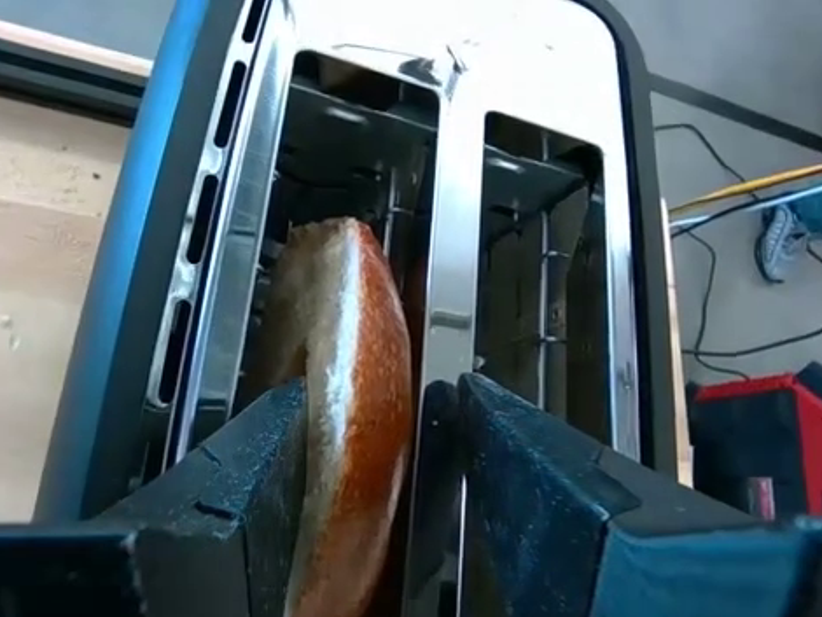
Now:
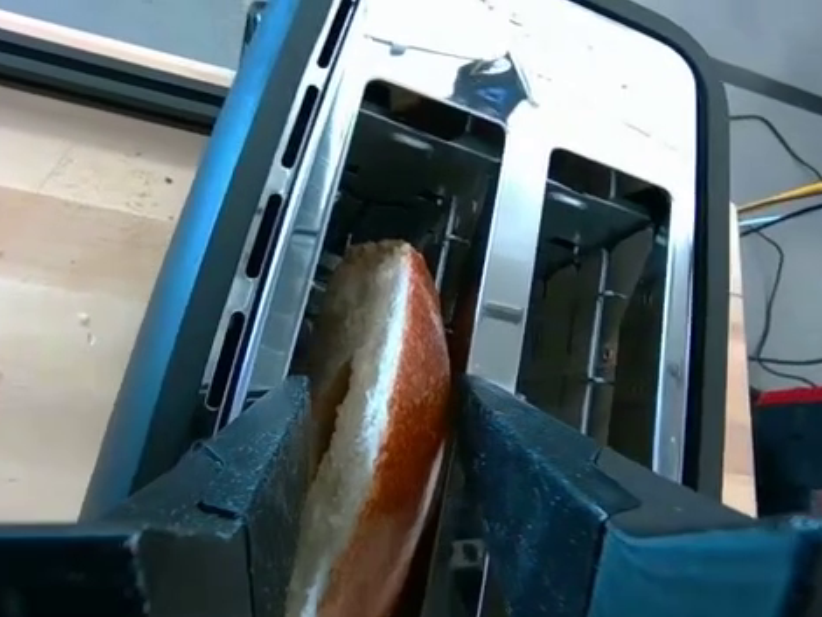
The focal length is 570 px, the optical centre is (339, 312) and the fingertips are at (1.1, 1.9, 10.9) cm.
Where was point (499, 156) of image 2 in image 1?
[434, 124]
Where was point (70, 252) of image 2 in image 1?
out of view
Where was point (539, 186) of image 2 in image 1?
[477, 152]
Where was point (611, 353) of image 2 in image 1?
[560, 313]
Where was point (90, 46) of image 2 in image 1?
[5, 34]
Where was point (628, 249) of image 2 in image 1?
[566, 209]
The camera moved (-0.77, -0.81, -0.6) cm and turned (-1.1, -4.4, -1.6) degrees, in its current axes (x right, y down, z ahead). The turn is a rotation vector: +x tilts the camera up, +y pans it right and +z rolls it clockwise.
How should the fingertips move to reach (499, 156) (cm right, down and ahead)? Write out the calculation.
Match in image 1: (434, 124)
Lens distortion: small
With the camera's turn undone = (434, 124) rotated by (1.1, 4.4, 1.6) degrees = (486, 112)
Parallax in y = 112 - 156 = -44 px
Pixels from centre = 112 - 312 = -200 px
Depth = (focal length × move down - pixels from centre × move ahead) / parallax = (570 × (-0.81) - (-200) × (-0.6)) / (-44) = (-461.7 - 120) / (-44) = -581.7 / (-44) = 13.2 cm
Right of the camera = (x - centre x) × depth / focal length = (499 - 339) × 13.2 / 570 = 3.7 cm
Down from the camera = (y - centre y) × depth / focal length = (156 - 312) × 13.2 / 570 = -3.6 cm
From the fingertips = (right, down, depth) - fingertips = (3.7, -3.6, 13.2) - (1.1, 1.9, 10.9) = (2.6, -5.5, 2.3) cm
Between the fingers? no
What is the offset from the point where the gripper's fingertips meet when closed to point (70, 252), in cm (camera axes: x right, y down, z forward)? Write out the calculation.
Match in image 1: out of view, so can't triangulate
Depth by eye ≈ 27.3 cm
Right of the camera = (x - centre x) × depth / focal length = (70 - 339) × 27.3 / 570 = -12.9 cm
Down from the camera = (y - centre y) × depth / focal length = (252 - 312) × 27.3 / 570 = -2.9 cm
From the fingertips = (right, down, depth) - fingertips = (-12.9, -2.9, 27.3) - (1.1, 1.9, 10.9) = (-14.0, -4.8, 16.4) cm
Between the fingers? no
